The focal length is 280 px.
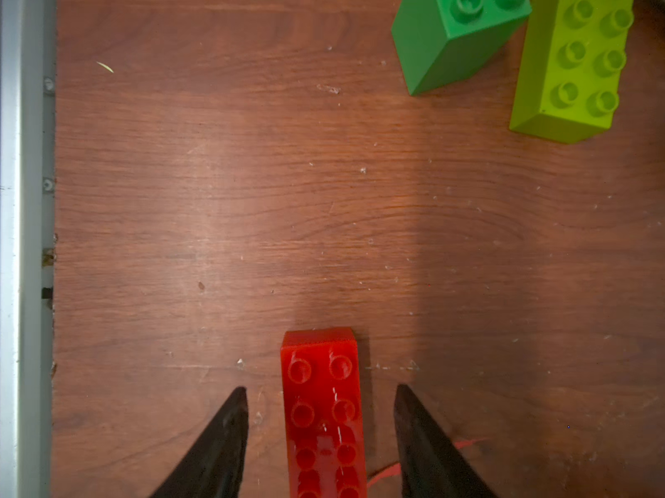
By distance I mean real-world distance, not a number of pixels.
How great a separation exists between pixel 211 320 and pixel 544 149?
0.568ft

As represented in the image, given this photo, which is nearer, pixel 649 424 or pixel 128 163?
pixel 128 163

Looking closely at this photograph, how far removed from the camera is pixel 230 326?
128 millimetres

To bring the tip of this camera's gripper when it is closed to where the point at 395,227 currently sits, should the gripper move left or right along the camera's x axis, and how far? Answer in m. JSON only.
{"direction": "right", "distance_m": 0.032}

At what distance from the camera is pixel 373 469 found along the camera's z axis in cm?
13.6

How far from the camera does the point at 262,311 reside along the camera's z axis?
0.423 feet

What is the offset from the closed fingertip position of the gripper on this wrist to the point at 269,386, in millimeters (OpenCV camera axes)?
(-27, 11, 34)

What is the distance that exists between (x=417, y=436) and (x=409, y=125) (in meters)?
0.114

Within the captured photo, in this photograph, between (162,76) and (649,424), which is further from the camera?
(649,424)

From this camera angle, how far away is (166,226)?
12.4 centimetres

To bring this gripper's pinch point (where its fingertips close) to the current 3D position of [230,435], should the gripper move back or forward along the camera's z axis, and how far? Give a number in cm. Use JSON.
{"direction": "back", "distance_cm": 1.9}

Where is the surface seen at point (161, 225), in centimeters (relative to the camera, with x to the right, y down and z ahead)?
(-7.8, -1.0, 12.4)

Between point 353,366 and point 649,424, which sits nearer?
point 353,366

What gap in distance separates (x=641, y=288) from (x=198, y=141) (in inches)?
8.69

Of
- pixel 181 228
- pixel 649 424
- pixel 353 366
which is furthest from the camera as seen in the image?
pixel 649 424

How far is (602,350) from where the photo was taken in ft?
0.466

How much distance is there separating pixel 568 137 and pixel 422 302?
97 mm

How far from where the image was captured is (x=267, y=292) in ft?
0.422

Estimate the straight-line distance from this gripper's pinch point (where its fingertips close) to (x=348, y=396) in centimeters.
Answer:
1.1

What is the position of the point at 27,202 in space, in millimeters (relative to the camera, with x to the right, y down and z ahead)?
(-137, -19, 120)

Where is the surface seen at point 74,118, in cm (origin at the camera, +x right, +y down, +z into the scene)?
(-11.5, -5.4, 12.0)

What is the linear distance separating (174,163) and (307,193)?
0.061 meters

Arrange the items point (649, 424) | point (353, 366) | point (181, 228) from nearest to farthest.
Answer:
1. point (353, 366)
2. point (181, 228)
3. point (649, 424)

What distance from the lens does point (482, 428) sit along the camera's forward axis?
0.139m

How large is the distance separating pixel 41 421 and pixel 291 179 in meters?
0.156

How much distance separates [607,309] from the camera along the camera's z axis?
141mm

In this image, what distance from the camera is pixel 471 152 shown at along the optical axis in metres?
0.132
